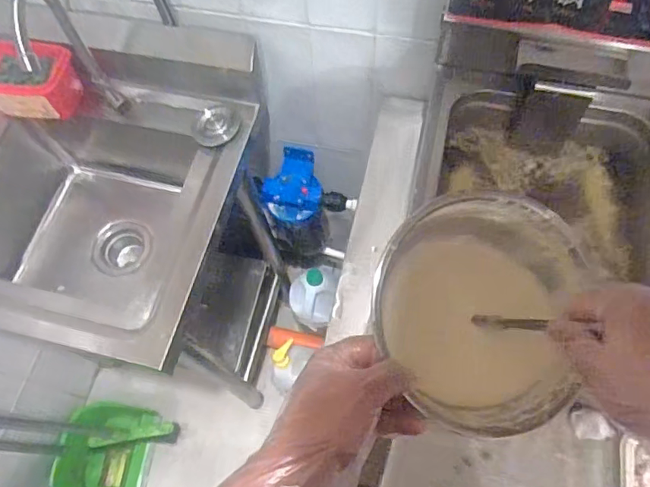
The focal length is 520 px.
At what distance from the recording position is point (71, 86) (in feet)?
2.99

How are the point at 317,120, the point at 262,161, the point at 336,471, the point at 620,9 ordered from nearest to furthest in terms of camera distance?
the point at 336,471, the point at 620,9, the point at 317,120, the point at 262,161

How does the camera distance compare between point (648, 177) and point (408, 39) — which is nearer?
point (648, 177)

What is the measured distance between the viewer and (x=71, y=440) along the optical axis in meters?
1.40

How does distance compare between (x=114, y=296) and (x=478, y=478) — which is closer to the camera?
(x=478, y=478)

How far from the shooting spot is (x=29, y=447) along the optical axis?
127.6cm

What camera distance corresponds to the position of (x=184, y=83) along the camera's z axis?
0.93 meters

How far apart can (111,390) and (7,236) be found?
659mm

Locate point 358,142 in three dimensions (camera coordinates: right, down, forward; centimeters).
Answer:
(6.5, -19.5, 100.0)

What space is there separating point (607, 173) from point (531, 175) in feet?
0.32

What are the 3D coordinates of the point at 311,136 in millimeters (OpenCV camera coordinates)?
(-27, -215, 1037)

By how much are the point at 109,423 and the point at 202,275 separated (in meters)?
0.54

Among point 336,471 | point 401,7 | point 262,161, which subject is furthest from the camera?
point 262,161

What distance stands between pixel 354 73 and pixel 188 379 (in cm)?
98.0

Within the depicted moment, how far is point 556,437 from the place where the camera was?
0.63 meters

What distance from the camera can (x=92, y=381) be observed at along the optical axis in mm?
1485

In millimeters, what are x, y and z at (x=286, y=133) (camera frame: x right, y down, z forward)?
(-78, -223, 1050)

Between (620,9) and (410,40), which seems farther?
(410,40)

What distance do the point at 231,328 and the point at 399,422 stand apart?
947 millimetres

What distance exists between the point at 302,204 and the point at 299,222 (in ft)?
0.14

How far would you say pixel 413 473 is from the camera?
24.37 inches

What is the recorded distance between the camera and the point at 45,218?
1.06 metres

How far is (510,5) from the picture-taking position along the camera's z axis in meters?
0.59
